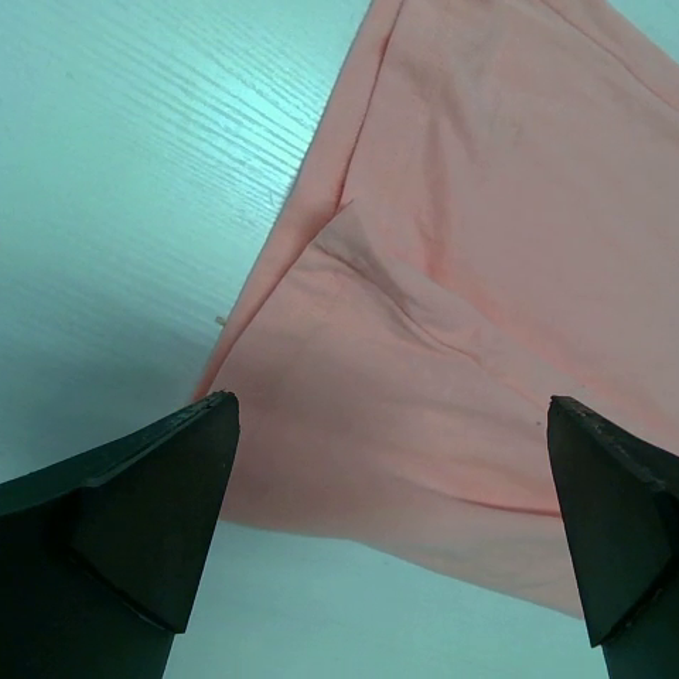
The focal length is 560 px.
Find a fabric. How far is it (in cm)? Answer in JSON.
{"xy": [528, 215], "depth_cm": 27.7}
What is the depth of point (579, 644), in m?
0.345
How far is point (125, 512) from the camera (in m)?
0.094
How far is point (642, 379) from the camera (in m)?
0.321
